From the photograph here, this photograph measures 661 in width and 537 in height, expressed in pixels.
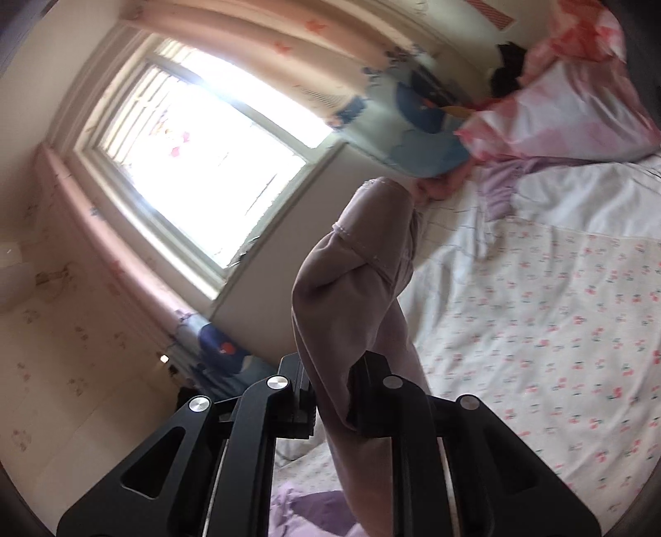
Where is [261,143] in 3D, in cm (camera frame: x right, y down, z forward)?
(-29.7, -56.0, 99.5)

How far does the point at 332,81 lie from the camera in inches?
24.85

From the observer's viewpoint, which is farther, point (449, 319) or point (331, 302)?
point (449, 319)

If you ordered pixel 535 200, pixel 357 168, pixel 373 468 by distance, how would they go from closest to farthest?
pixel 373 468 < pixel 535 200 < pixel 357 168

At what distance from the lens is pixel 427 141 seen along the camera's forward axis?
63.1cm

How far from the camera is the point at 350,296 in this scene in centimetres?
8.4

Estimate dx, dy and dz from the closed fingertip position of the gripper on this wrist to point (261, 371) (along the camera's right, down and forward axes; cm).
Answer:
(-27.4, 36.3, 81.6)

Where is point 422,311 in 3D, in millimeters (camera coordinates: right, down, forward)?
(181, 80, 477)

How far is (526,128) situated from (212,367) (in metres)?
1.20

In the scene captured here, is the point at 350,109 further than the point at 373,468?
Yes

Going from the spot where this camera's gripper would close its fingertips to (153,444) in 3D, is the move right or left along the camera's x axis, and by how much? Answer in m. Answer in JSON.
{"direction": "left", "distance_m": 0.046}

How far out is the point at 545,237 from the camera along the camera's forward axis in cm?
29.4

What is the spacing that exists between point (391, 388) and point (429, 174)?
2.320 feet

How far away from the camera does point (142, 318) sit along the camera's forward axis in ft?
2.79

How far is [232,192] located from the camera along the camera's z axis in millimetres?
1045

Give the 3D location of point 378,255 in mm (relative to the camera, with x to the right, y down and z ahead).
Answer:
(17, -5, 86)

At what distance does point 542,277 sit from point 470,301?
0.14 m

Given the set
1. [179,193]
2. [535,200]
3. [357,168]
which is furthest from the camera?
[179,193]

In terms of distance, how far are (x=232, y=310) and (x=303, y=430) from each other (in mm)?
942

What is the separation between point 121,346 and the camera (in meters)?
1.04

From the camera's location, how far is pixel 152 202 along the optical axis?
3.503 feet

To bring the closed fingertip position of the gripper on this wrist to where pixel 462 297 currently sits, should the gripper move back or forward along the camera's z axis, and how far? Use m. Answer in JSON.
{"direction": "forward", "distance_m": 0.273}

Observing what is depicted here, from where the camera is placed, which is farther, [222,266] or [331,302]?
[222,266]

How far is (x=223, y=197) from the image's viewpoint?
105.0cm

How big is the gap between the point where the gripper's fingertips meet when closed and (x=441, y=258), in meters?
0.45

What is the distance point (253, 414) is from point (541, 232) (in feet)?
1.48

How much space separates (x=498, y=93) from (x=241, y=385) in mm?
1515
